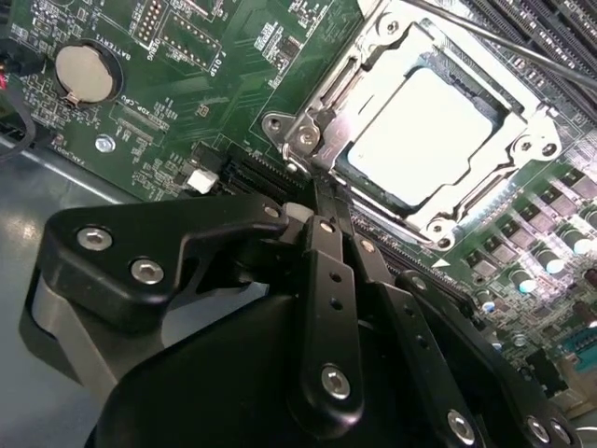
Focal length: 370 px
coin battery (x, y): (85, 74)
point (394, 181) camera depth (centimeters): 14.7
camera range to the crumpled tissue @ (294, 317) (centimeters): crumpled tissue not found
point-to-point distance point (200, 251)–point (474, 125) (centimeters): 10.8
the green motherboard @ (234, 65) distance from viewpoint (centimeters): 13.3
